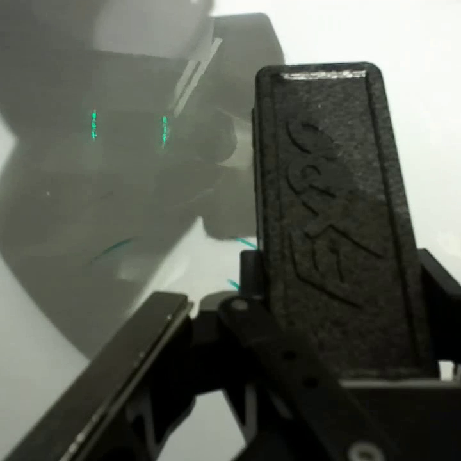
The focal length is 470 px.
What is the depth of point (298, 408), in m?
0.079
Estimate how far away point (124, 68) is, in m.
0.287
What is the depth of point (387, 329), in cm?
13.5
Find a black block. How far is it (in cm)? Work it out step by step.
Location: (323, 167)
Endpoints: (257, 238), (408, 212)
Size in pixels = sqrt((408 - 257)^2 + (238 - 212)^2) = 153 px
True size: about 4.9 cm
Distance from the camera = focal length * true size / size in pixels = 470 * 4.9 / 153 = 15.1 cm
